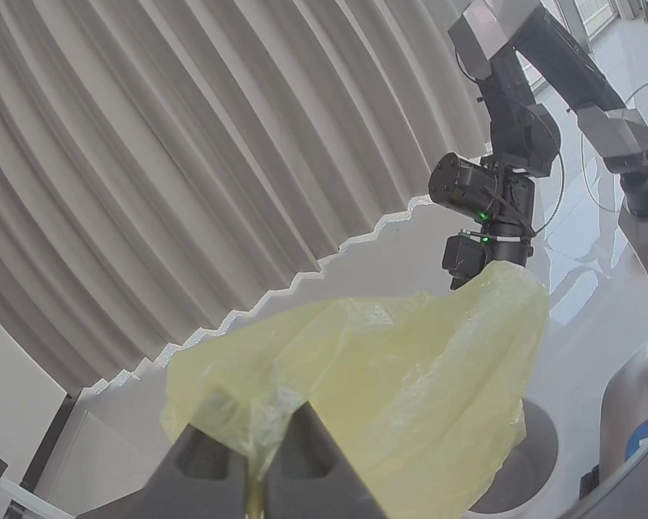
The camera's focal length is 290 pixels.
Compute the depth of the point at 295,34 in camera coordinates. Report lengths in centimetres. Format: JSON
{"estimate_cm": 109.7}
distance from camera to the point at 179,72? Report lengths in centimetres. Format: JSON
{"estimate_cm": 97.3}
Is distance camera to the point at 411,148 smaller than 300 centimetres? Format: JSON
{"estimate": true}
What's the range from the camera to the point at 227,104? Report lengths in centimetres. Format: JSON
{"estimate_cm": 114.4}
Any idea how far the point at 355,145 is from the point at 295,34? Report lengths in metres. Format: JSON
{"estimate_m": 0.609}
